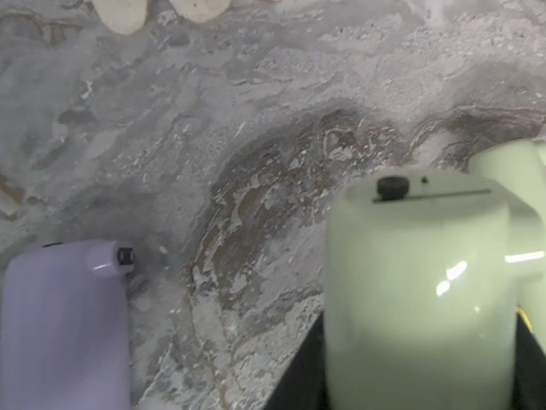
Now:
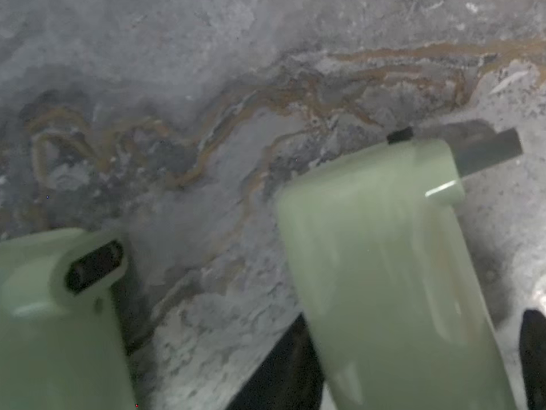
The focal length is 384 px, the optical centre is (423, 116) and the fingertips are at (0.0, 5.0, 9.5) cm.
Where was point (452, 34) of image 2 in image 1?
[530, 105]
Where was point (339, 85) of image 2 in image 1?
[479, 122]
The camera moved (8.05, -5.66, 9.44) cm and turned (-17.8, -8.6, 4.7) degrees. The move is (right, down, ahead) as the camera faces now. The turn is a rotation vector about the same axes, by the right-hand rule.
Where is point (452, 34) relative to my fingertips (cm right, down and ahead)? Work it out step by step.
In image 1: (530, 105)
Lens distortion: small
Corrected for the turn = (530, 105) rotated by (17.8, 8.6, -4.7) degrees = (599, -37)
Shift in x = 599 - 452 = 147 px
Pixels from centre = 599 - 423 = 176 px
Depth = (focal length × move right - pixels from centre × move ahead) / shift = (384 × 8.05 - 176 × 9.44) / 147 = (3091.2 - 1661.44) / 147 = 1429.76 / 147 = 9.7 cm
Right of the camera ≈ 0.7 cm
Down from the camera ≈ -1.9 cm
Offset = (right, down, depth) - fingertips = (0.7, -1.9, 9.7) - (0.0, 5.0, 9.5) = (0.7, -6.9, 0.2) cm
Would the fingertips close on that exact spot? no
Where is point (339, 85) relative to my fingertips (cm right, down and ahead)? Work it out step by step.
In image 1: (479, 122)
Lens distortion: small
Corrected for the turn = (479, 122) rotated by (17.8, 8.6, -4.7) degrees = (539, -10)
Shift in x = 539 - 339 = 200 px
Pixels from centre = 539 - 423 = 116 px
Depth = (focal length × move right - pixels from centre × move ahead) / shift = (384 × 8.05 - 116 × 9.44) / 200 = (3091.2 - 1095.04) / 200 = 1996.16 / 200 = 10.0 cm
Right of the camera = (x - centre x) × depth / focal length = (339 - 423) × 10.0 / 384 = -2.2 cm
Down from the camera = (y - centre y) × depth / focal length = (85 - 116) × 10.0 / 384 = -0.8 cm
Offset = (right, down, depth) - fingertips = (-2.2, -0.8, 10.0) - (0.0, 5.0, 9.5) = (-2.2, -5.8, 0.5) cm
Would the fingertips close on that exact spot? no
